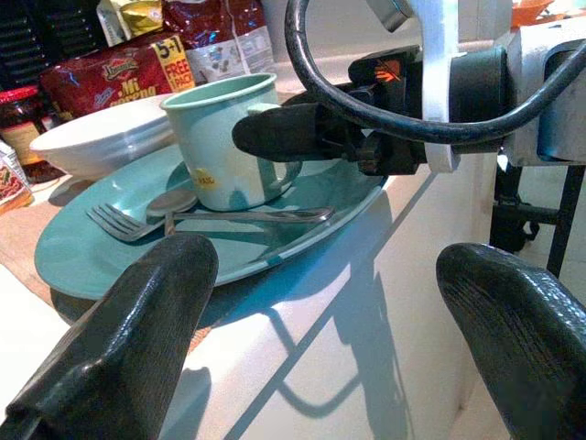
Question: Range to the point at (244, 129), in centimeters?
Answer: ~20 centimeters

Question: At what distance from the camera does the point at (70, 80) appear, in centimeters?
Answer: ~43 centimeters

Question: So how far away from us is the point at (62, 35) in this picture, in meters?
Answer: ~0.58 meters

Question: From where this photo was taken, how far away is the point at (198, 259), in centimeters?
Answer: ~9 centimeters

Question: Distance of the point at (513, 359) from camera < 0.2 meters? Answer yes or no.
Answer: Yes

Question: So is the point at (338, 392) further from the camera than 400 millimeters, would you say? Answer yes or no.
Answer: No

